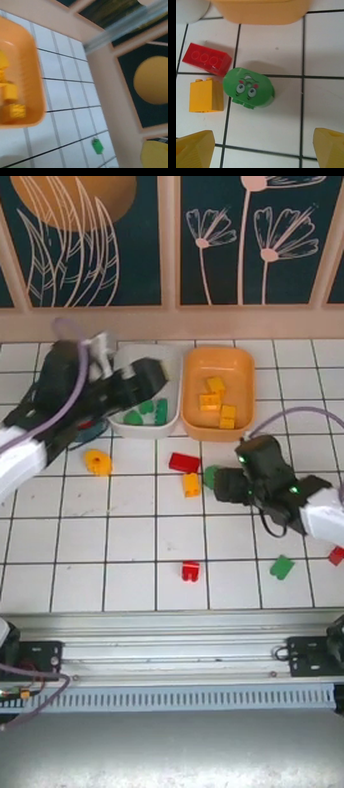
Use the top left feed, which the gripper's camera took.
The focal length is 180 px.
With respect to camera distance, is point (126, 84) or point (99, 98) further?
point (99, 98)

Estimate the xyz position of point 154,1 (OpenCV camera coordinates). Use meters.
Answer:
(0.252, -0.302, 0.675)

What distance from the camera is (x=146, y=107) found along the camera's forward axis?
70.1cm

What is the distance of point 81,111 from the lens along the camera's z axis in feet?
2.005

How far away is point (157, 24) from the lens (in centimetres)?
69.9

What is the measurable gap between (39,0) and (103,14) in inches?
10.28

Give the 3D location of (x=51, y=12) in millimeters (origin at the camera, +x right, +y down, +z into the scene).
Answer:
(-102, -225, 547)

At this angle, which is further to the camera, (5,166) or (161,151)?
(5,166)

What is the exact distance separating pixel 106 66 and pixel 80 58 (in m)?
0.128

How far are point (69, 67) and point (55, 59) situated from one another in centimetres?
7.1

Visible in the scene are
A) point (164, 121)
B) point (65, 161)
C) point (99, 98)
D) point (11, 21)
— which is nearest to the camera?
point (11, 21)

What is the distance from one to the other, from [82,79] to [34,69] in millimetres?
301

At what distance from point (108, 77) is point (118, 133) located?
24.0cm

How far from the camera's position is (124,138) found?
2.394 feet

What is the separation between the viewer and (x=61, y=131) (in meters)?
0.491

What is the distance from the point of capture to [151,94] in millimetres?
696

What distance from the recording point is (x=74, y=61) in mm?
691

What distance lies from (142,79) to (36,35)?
0.435 meters

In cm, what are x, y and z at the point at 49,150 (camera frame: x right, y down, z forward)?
(-8.7, 16.8, 43.3)

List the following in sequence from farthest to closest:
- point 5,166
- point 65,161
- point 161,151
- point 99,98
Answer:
1. point 99,98
2. point 65,161
3. point 5,166
4. point 161,151

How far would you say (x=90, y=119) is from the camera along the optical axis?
2.092 ft

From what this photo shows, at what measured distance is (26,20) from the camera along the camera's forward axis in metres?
0.534
